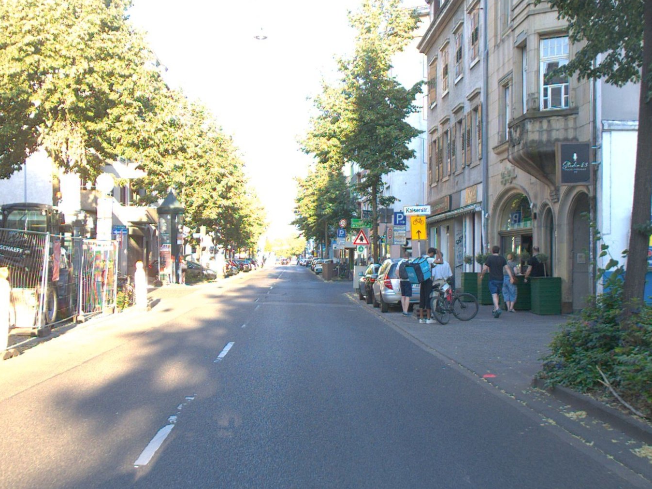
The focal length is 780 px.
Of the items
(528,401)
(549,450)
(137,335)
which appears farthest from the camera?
(137,335)

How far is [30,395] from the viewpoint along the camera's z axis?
890cm

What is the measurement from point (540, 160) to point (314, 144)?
13.4m

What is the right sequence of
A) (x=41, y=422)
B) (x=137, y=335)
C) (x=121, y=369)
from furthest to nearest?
(x=137, y=335) → (x=121, y=369) → (x=41, y=422)

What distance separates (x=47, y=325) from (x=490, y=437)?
37.8 ft

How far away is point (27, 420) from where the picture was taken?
7551mm

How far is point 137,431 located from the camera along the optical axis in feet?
23.0

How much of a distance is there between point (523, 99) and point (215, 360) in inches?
552

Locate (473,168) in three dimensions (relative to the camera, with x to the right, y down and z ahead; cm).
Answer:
(586, -285, 3113)

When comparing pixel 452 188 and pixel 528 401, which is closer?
pixel 528 401

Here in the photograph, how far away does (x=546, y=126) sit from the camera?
68.6ft

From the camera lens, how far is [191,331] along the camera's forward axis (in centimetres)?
1699

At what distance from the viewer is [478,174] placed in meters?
30.5

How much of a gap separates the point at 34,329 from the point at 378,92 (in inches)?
889

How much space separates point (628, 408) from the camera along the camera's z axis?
292 inches

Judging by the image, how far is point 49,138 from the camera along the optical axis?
2280 cm

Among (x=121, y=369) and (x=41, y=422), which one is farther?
(x=121, y=369)

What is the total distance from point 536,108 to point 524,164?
1600 millimetres

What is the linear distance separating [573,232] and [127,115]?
1374 centimetres

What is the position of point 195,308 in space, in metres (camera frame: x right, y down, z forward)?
(-4.24, 1.99, 25.26)

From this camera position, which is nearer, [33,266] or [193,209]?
[33,266]

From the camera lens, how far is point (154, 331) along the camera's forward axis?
1715 centimetres

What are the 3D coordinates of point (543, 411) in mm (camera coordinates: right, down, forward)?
(2273, 1666, 8197)
